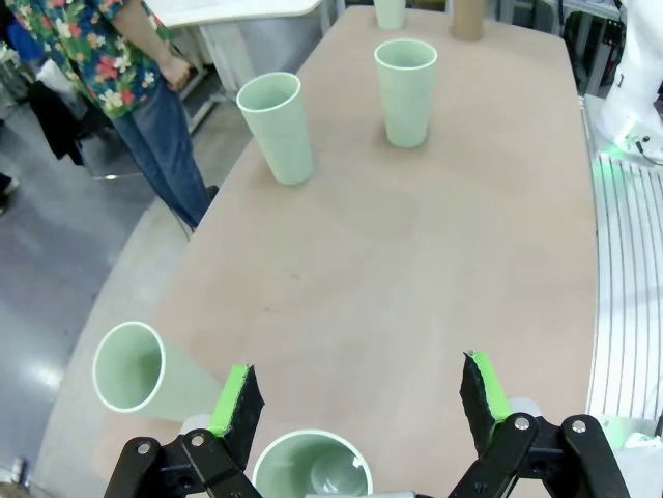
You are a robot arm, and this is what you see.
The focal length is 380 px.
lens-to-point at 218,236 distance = 56.0 cm
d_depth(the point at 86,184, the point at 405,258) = 164.9 cm
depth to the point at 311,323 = 46.8 cm
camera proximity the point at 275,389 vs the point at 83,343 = the point at 275,389
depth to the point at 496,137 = 58.5 cm
